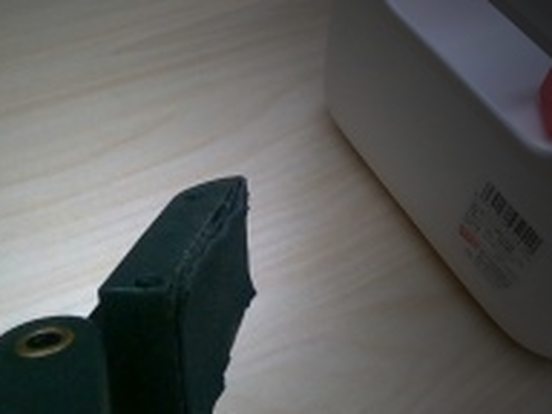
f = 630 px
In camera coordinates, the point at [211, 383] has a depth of 0.085 m.
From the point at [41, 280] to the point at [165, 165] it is 0.064 m.
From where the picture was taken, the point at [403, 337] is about 0.220 m away.
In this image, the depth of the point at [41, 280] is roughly 0.228 m.
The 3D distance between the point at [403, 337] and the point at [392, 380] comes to 0.017 m.
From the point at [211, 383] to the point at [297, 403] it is 0.127 m.
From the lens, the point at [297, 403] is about 0.205 m away.
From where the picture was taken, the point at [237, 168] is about 0.261 m away.
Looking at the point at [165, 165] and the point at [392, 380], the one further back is the point at [165, 165].
